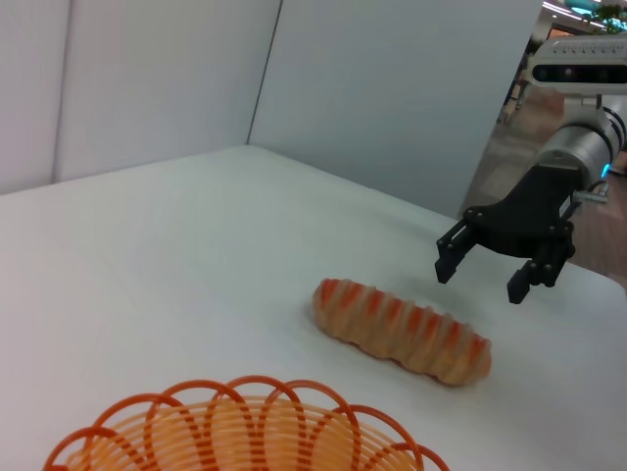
Comparing the surface at <136, 381> with the surface at <240, 324>, the nearer to the camera is the surface at <136, 381>.
From where the picture was taken, the basket at <246, 432> is about 0.301 m away.
The surface at <136, 381> and the basket at <246, 432> sit about 0.080 m from each other.
The depth of the surface at <500, 420> is 0.399 m.
From the look of it, the surface at <25, 151> is 0.524 m from the camera.
The distance from the camera to the surface at <413, 76> is 0.806 m.
